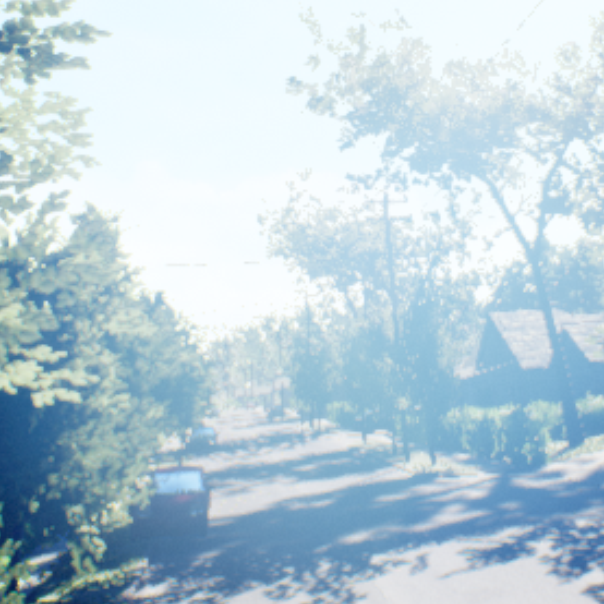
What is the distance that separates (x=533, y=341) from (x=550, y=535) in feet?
123

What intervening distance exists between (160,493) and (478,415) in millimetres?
14377

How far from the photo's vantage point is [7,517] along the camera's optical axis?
10856 millimetres

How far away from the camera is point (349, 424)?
61.6m

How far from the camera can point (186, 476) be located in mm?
22496

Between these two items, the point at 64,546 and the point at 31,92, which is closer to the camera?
the point at 31,92

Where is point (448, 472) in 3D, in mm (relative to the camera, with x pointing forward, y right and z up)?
(27193, 5657, -5997)

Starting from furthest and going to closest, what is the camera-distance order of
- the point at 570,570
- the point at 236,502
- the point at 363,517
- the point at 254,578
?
the point at 236,502 > the point at 363,517 > the point at 254,578 > the point at 570,570

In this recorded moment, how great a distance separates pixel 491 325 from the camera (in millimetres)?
54449

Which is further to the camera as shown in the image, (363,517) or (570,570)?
(363,517)

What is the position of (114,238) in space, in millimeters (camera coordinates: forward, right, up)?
(41853, -10185, 4025)

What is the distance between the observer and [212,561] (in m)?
18.1

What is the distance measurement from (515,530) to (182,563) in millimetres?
7662

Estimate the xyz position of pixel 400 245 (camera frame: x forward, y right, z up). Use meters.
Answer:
(46.26, 6.78, 3.97)

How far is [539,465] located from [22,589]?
1705cm

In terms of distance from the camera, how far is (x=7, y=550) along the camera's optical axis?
524 centimetres

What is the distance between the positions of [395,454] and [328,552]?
18.9 metres

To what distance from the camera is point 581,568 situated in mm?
13165

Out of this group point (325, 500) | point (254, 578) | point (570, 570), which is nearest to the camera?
point (570, 570)

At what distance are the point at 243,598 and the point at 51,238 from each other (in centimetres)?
1249

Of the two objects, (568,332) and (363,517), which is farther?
(568,332)

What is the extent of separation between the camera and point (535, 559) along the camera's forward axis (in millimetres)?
14137

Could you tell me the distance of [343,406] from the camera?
65.9 metres
